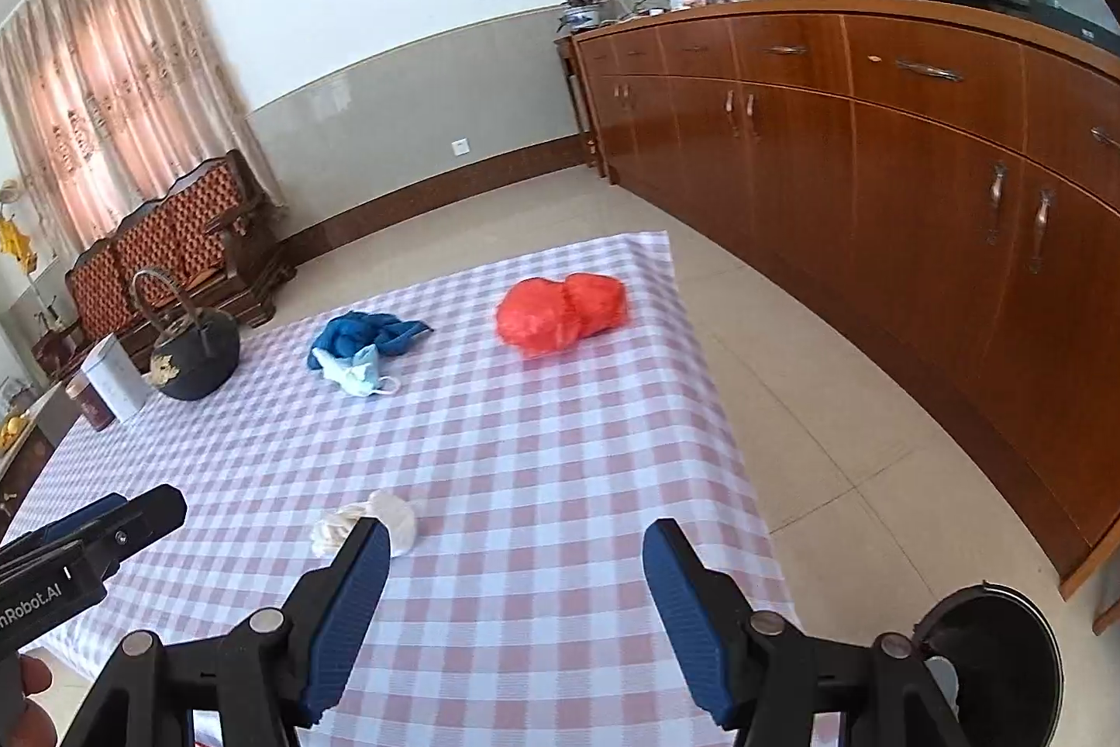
How wide do my fingers need to spread to hold the red plastic bag seen at <537, 319>?

~6.0 cm.

From this vantage point, how far off is the blue cloth?

~44.4 cm.

